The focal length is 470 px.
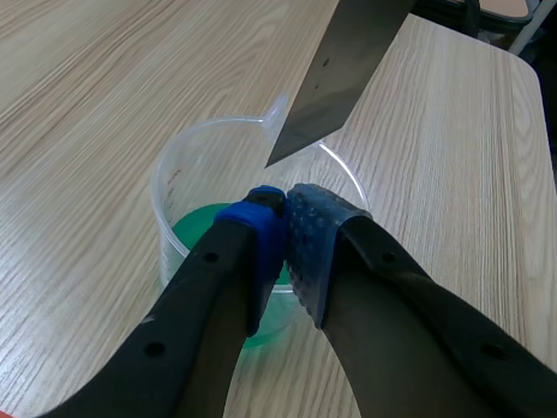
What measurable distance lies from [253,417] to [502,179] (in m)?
0.27

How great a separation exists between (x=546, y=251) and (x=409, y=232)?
106 mm

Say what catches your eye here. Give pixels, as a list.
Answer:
- strip (370, 17)
- beaker (220, 192)

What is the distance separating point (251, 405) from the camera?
232mm

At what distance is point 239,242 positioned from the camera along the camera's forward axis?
97 millimetres

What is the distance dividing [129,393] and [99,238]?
221 millimetres

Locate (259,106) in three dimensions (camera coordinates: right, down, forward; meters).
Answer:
(-0.015, -0.080, 0.366)

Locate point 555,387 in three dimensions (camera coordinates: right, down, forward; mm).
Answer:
(35, 23, 64)

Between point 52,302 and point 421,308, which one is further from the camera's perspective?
point 52,302

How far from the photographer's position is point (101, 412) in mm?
57

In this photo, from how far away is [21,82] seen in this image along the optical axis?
12.68 inches

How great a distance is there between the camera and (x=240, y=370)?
0.24 m

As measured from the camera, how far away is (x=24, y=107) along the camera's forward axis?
309mm

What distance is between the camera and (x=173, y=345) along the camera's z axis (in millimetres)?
69

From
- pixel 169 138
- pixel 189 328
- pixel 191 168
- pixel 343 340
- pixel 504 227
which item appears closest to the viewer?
pixel 189 328

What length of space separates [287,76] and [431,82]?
14.3cm

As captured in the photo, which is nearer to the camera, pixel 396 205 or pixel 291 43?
pixel 396 205

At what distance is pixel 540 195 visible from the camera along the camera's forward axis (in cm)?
38.5
